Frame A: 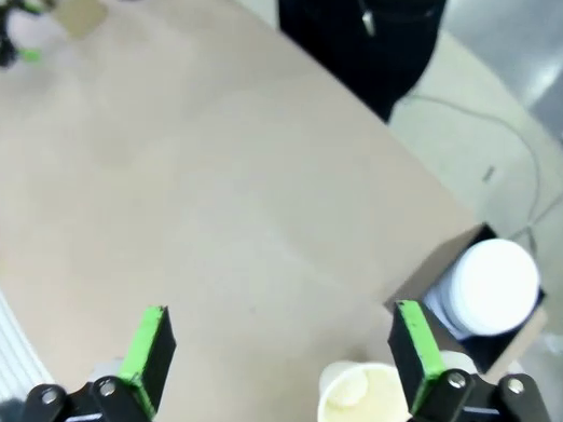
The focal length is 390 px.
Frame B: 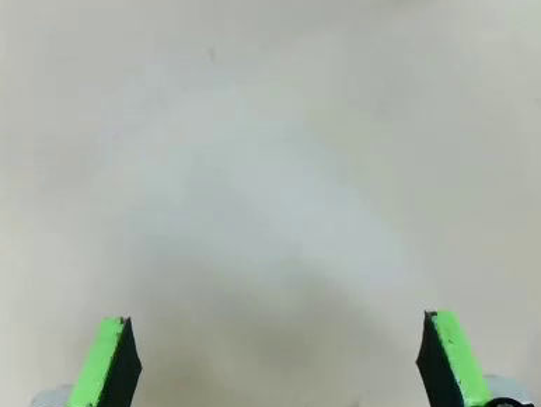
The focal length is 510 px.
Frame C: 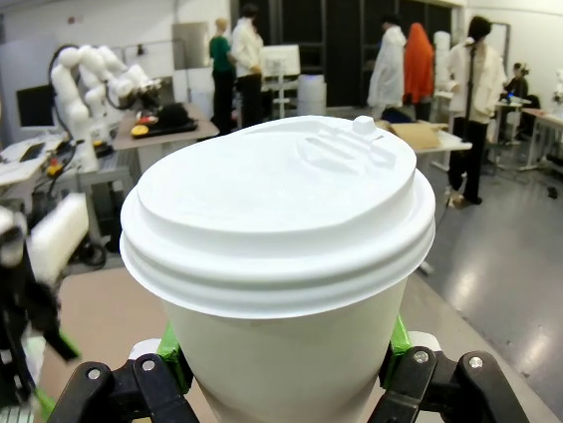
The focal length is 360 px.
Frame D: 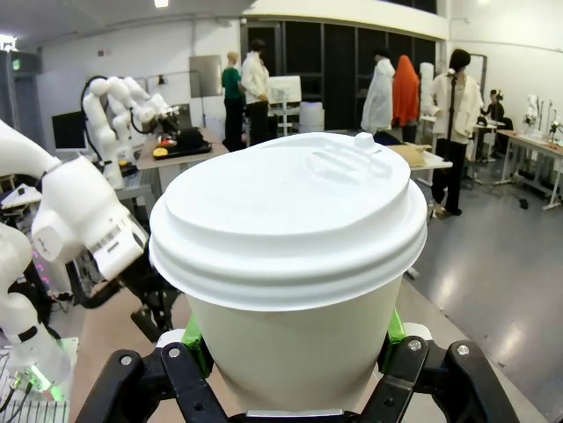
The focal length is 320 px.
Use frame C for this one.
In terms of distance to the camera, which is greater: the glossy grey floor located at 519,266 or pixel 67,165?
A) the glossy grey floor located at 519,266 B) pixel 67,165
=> A)
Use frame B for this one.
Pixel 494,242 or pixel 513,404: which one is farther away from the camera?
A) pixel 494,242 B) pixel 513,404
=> A)
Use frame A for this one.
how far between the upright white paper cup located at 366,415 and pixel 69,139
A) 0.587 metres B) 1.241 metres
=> A)
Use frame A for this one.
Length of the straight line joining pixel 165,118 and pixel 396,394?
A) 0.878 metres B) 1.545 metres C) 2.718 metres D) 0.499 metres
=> D)
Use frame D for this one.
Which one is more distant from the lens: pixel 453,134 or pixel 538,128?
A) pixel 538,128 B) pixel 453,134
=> A)
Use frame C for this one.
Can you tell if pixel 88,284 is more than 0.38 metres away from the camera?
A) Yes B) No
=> A)
